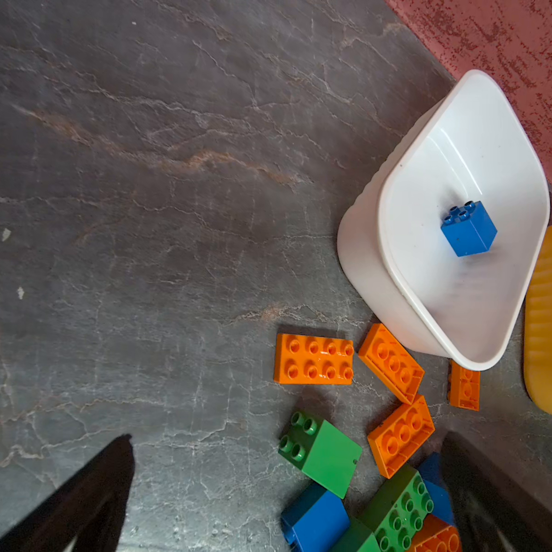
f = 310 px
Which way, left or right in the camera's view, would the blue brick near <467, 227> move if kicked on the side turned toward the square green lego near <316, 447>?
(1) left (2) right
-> (2)
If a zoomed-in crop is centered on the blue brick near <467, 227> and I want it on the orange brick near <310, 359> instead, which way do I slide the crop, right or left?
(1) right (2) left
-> (2)
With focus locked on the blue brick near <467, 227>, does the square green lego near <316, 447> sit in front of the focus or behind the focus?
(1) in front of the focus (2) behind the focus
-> (1)
